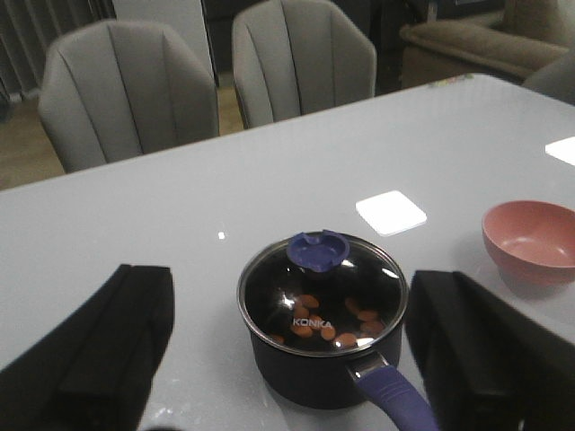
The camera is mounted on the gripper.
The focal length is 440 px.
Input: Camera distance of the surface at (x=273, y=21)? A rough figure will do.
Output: 1.4 m
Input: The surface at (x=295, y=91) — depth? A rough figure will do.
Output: 1.5 m
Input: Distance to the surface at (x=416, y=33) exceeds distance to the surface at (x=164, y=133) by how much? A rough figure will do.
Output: 0.5 m
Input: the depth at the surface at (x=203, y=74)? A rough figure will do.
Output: 1.3 m
